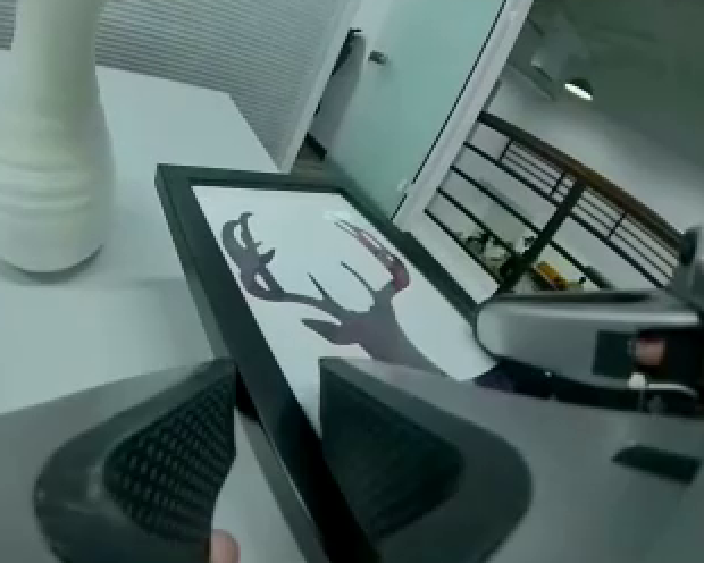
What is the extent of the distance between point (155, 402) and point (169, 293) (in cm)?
19.1

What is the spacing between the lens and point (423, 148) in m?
2.061

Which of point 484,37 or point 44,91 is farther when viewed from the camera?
point 484,37

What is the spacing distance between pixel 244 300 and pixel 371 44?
276.6 centimetres

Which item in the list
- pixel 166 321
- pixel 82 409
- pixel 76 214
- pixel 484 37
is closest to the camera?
pixel 82 409

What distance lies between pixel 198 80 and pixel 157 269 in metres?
1.169

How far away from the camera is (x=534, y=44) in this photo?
13.095ft

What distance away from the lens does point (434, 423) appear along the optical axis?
0.082 meters

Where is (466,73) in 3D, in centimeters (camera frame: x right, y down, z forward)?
(71.9, -115.2, 174.9)

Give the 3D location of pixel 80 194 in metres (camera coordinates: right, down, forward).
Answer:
(-0.163, -0.045, 0.161)

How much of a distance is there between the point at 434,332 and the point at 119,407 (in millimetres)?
148

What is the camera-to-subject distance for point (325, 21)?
1.129 meters

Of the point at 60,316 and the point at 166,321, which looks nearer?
the point at 60,316

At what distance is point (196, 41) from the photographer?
94.1 cm

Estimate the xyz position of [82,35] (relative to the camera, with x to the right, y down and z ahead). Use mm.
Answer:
(-139, -124, 112)

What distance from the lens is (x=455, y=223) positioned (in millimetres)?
2293

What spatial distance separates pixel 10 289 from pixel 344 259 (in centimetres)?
22.8

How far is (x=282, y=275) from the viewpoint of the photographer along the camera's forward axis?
149 millimetres

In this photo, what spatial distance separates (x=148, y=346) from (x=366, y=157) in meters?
2.430

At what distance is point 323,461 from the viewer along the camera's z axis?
119mm

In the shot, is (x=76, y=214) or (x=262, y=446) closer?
(x=262, y=446)

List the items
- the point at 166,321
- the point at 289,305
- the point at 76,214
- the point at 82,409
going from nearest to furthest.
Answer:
the point at 82,409 < the point at 289,305 < the point at 76,214 < the point at 166,321

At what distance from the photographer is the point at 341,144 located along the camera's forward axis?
2618 millimetres
